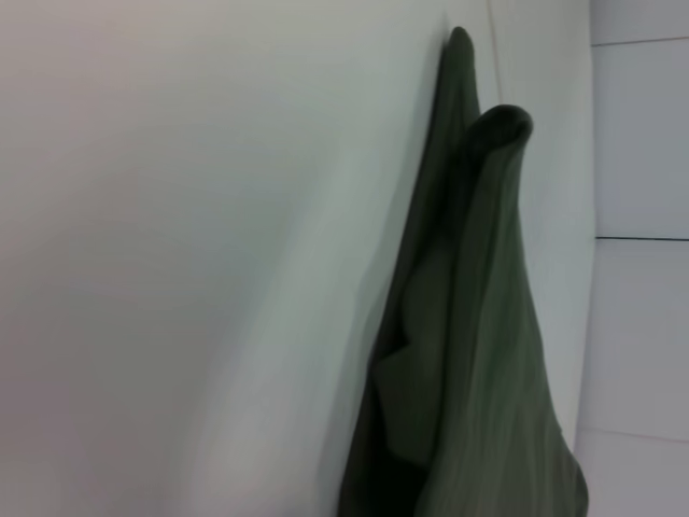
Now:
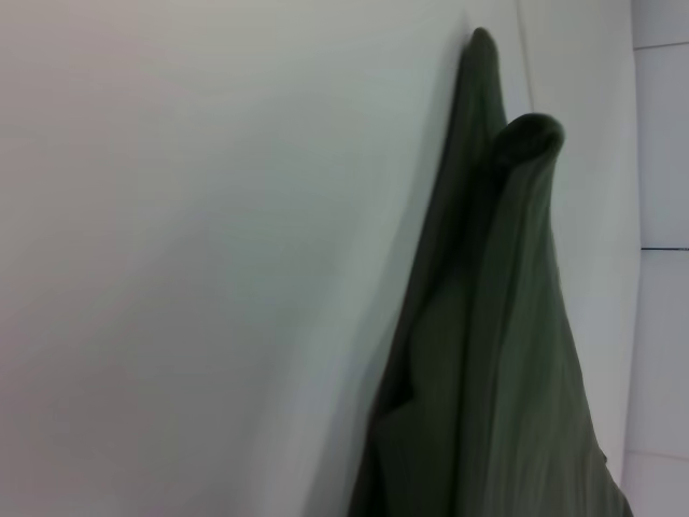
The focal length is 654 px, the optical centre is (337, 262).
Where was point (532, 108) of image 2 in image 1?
[501, 99]
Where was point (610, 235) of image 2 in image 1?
[568, 222]
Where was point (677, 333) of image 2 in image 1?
[628, 317]
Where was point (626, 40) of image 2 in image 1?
[585, 37]
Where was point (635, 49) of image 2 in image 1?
[593, 45]
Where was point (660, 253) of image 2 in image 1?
[613, 242]
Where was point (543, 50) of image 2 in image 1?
[510, 46]
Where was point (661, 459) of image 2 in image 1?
[612, 435]
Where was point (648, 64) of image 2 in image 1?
[605, 60]
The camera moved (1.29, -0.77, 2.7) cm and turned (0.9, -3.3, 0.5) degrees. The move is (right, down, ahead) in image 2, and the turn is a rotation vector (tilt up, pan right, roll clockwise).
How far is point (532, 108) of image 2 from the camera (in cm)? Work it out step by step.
Same point in image 1: (501, 99)
Lens distortion: small
Without the rotation = (501, 99) rotated by (-0.9, 3.3, -0.5) degrees = (540, 106)
Parallax in x = 540 - 532 = 8 px, too small to triangulate
Estimated depth: about 36.6 cm
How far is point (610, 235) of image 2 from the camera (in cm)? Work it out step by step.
Same point in image 1: (568, 222)
Lens distortion: small
Without the rotation = (568, 222) rotated by (-0.9, 3.3, -0.5) degrees = (611, 229)
Parallax in y = 229 - 235 = -6 px, too small to triangulate
Estimated depth: about 70.7 cm
